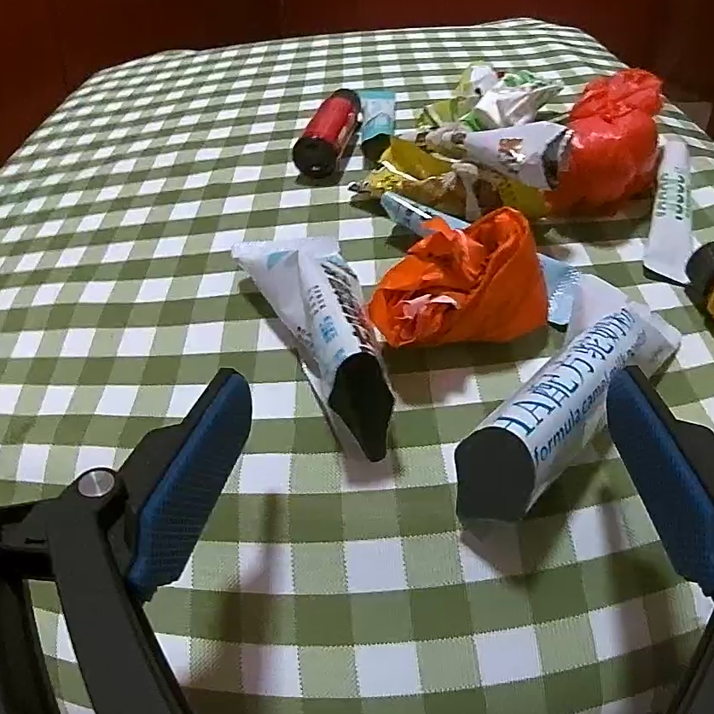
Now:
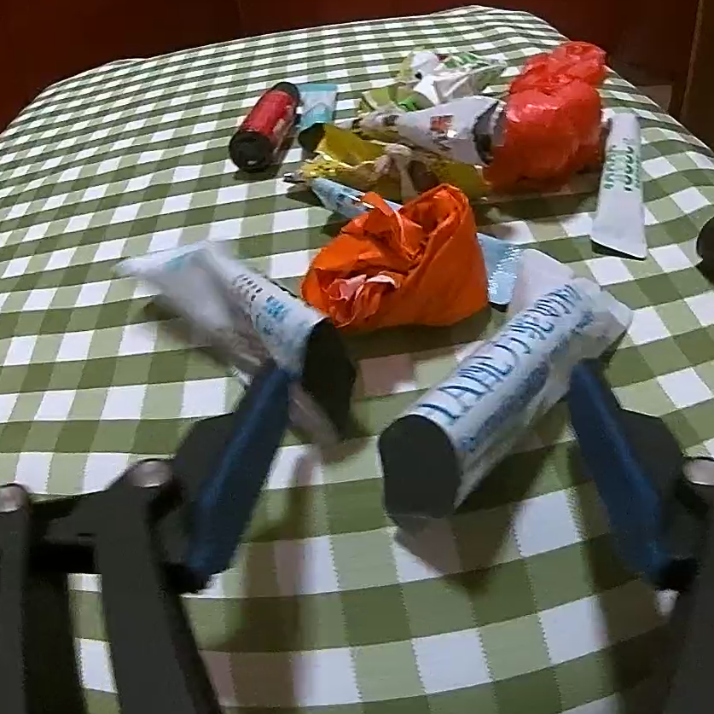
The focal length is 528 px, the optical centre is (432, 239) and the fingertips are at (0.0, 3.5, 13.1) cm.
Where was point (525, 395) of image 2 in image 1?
[588, 411]
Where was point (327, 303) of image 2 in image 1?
[392, 322]
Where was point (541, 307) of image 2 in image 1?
[600, 329]
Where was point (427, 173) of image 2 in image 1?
[493, 192]
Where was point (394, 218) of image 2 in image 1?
[457, 240]
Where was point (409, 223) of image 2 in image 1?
[472, 242]
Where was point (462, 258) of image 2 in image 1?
[521, 278]
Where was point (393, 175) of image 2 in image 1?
[459, 192]
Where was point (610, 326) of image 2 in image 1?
[661, 348]
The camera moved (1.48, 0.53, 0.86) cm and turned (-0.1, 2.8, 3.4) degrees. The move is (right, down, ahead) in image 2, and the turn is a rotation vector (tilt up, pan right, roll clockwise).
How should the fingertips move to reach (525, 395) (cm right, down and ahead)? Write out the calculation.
Match in image 1: (588, 411)
Lens distortion: too large to triangulate
Depth ≈ 11.4 cm
Right of the camera ≈ 2.1 cm
Down from the camera ≈ 3.5 cm
Offset = (right, down, depth) - fingertips = (2.1, 3.5, 11.4) - (0.0, 3.5, 13.1) = (2.1, 0.0, -1.7) cm
Is that point where the fingertips would close? maybe
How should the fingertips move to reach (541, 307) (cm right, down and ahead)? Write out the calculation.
Match in image 1: (600, 329)
Lens distortion: too large to triangulate
Depth ≈ 13.6 cm
Right of the camera = (x - centre x) × depth / focal length = (541 - 432) × 13.6 / 528 = 2.8 cm
Down from the camera = (y - centre y) × depth / focal length = (307 - 239) × 13.6 / 528 = 1.8 cm
Offset = (right, down, depth) - fingertips = (2.8, 1.8, 13.6) - (0.0, 3.5, 13.1) = (2.8, -1.7, 0.5) cm
Is that point where the fingertips would close? maybe
